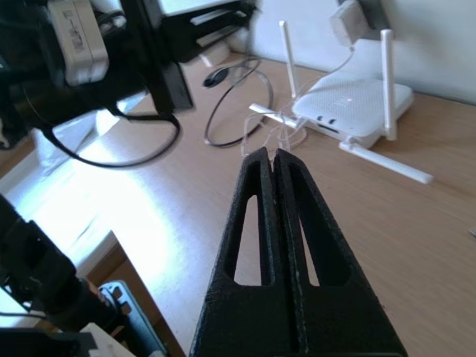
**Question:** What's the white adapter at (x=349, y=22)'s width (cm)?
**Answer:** About 5.2 centimeters.

